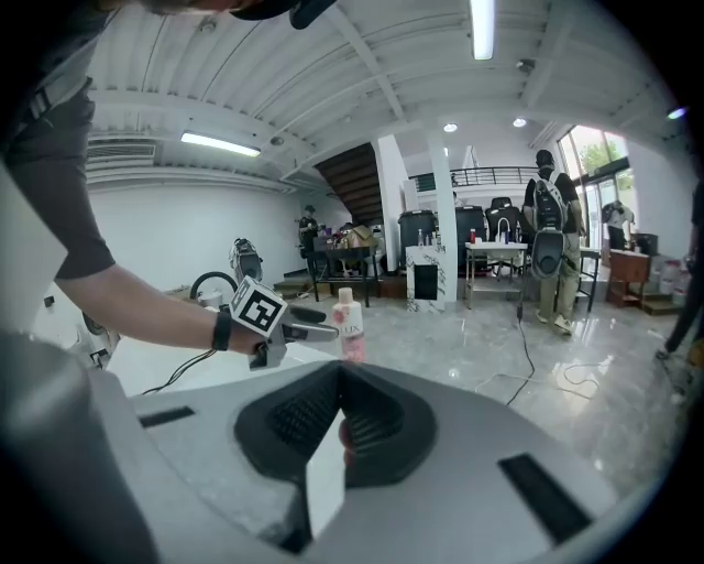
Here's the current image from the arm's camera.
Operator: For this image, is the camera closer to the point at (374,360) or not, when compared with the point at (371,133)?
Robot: Yes.
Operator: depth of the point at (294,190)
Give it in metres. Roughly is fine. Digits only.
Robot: 3.8
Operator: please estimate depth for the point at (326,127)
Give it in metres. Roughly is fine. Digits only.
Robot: 2.1
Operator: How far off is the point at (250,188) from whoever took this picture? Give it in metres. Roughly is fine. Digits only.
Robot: 3.2
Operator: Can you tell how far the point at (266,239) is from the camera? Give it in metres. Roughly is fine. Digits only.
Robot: 3.7
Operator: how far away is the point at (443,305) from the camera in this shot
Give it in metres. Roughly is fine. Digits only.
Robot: 1.8
